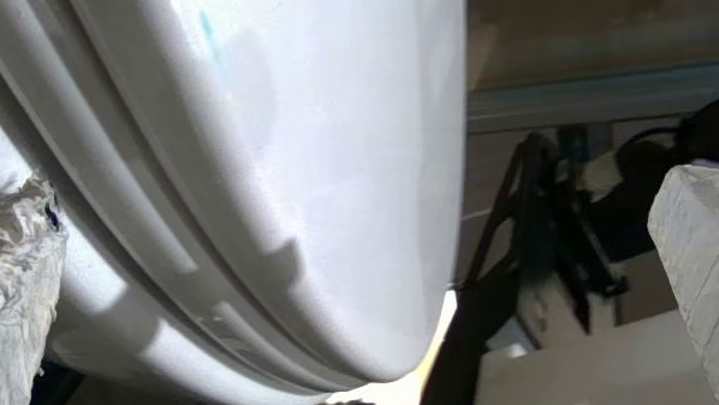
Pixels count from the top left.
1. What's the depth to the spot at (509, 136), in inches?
42.4 inches
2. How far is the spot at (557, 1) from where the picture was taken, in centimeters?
142.9 centimeters
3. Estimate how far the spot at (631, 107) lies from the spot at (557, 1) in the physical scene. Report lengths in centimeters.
48.1 centimeters
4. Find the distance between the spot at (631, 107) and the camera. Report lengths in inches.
39.7 inches
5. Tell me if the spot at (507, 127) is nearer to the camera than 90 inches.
yes
